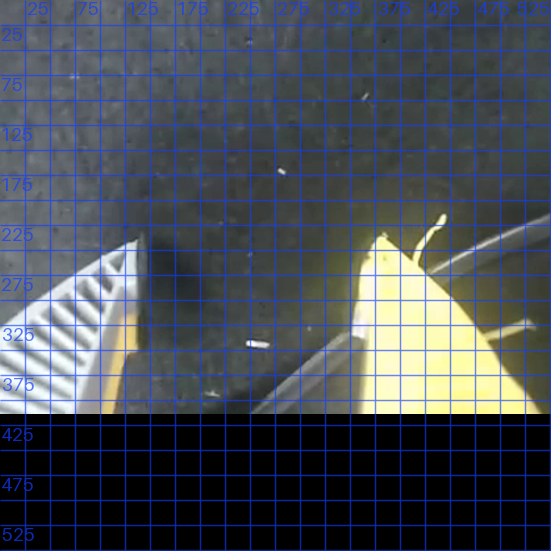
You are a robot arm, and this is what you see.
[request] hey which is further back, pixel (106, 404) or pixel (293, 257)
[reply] pixel (293, 257)
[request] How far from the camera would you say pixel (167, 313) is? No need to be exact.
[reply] 126 millimetres
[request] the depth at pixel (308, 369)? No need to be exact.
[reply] 131 millimetres
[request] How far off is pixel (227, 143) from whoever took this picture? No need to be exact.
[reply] 120 millimetres
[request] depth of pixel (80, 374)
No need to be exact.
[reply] 90 millimetres
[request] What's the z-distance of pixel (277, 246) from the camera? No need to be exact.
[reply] 126 millimetres
